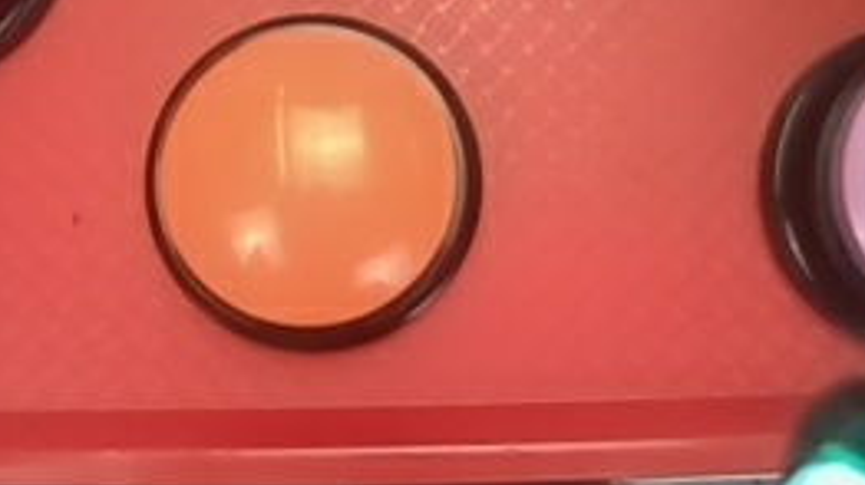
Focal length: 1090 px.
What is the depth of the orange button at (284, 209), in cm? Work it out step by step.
Actual size ≈ 7.6 cm
Edge pixels: (198, 296), (426, 68)
Size in the image = √((426 − 198)² + (296 − 68)²) = 322 px
Distance = focal length × actual size ÷ size in the image = 1090 × 7.6 ÷ 322 = 25.7 cm
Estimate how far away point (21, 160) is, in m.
0.29
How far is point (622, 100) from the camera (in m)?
0.29
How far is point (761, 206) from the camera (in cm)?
29.1
